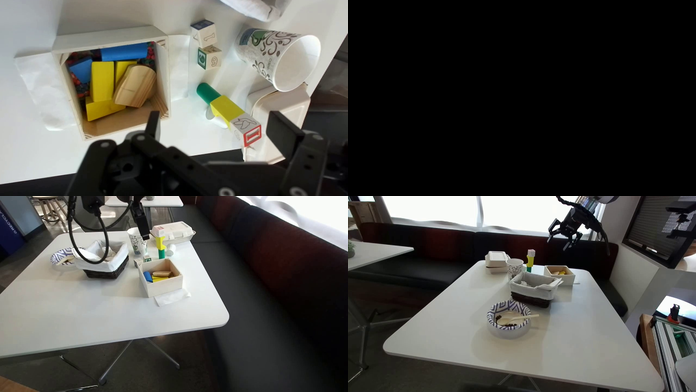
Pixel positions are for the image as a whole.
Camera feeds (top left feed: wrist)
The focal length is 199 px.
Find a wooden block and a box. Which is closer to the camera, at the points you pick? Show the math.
Wooden block: at (135, 86), depth: about 30.4 cm
Box: at (110, 39), depth: about 24.0 cm
Compare the depths: 24.0 < 30.4
Closer: box
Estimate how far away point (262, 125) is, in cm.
41.5
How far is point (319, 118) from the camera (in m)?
1.305
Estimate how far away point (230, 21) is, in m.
0.342
